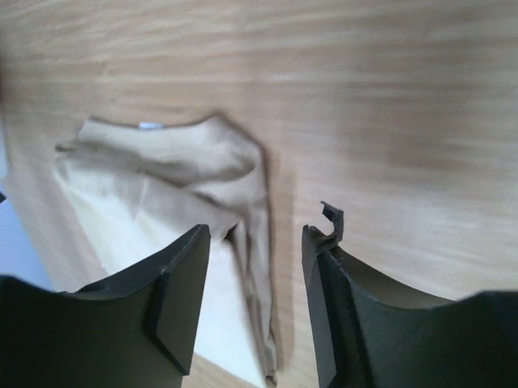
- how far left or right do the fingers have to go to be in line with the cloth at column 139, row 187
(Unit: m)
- 0.089 m to the left
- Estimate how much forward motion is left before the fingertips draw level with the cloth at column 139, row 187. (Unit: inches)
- 2.9 in
